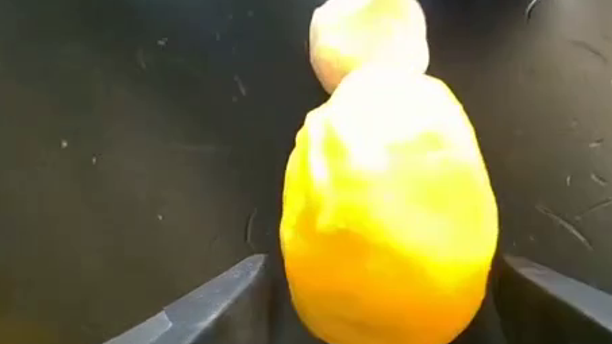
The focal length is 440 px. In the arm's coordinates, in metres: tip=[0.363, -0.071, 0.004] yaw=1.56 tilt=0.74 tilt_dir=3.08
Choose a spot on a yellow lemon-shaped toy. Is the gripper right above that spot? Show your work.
Yellow lemon-shaped toy: pixel (389, 258)
Spot straight below the gripper: (390, 273)
Offset right in the picture ≈ -0.005 m
Offset up in the picture ≈ -0.003 m
Picture right, in the arm's axes = (cos(yaw), sin(yaw)) = (cos(1.56), sin(1.56)) = (0.011, 1.000)
Picture up, in the arm's axes = (-sin(yaw), cos(yaw)) = (-1.000, 0.011)
Move = offset right · picture right + offset up · picture up = -0.005 · (0.011, 1.000) + (-0.003) · (-1.000, 0.011) = (0.003, -0.005) m
Target = tip + move = (0.363, -0.071) + (0.003, -0.005) = (0.366, -0.076) m
Distance to move = √(0.003² + (-0.005)²) = 0.006 m
Lined up (within 0.02 m)? 0.006 < 0.02, so yes
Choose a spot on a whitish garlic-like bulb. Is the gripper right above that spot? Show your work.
Whitish garlic-like bulb: pixel (369, 22)
Spot straight below the gripper: (390, 273)
Offset right in the picture ≈ -0.006 m
Offset up in the picture ≈ 0.066 m
Picture right, in the arm's axes = (cos(yaw), sin(yaw)) = (cos(1.56), sin(1.56)) = (0.011, 1.000)
Picture up, in the arm's axes = (-sin(yaw), cos(yaw)) = (-1.000, 0.011)
Move = offset right · picture right + offset up · picture up = -0.006 · (0.011, 1.000) + 0.066 · (-1.000, 0.011) = (-0.066, -0.005) m
Target = tip + move = (0.363, -0.071) + (-0.066, -0.005) = (0.297, -0.076) m
Distance to move = √((-0.066)² + (-0.005)²) = 0.066 m
Lined up (within 0.02 m)? 0.066 ≥ 0.02, so no
